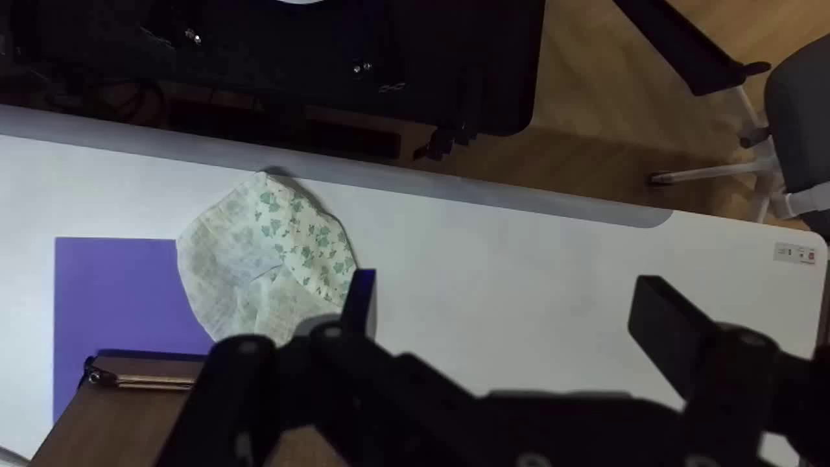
[INFO] the cloth at <259, 259>_width: 0.200 meters
[INFO] farther from lens, the cloth at <259, 259> or the stand at <124, 416>: The cloth
